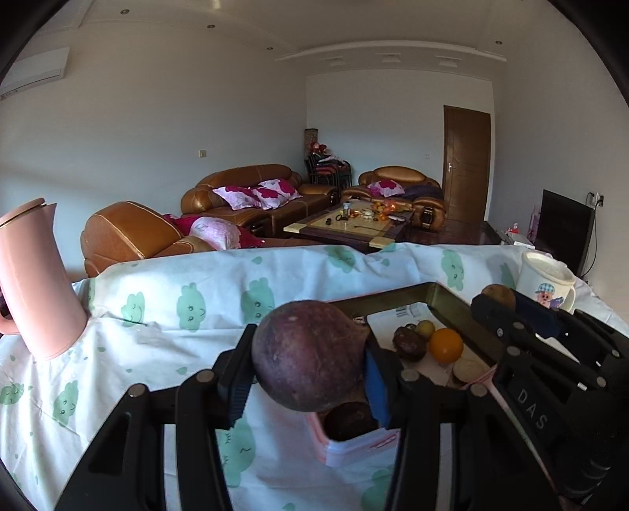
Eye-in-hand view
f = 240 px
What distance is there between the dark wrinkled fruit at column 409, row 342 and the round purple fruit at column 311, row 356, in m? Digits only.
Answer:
0.165
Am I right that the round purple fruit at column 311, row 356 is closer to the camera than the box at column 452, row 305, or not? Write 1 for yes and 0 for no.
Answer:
1
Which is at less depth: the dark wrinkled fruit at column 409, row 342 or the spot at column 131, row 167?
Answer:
dark wrinkled fruit at column 409, row 342
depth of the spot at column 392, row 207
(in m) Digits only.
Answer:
2.040
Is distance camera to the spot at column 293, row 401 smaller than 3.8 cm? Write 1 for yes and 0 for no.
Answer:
0
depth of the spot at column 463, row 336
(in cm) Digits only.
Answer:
23.8
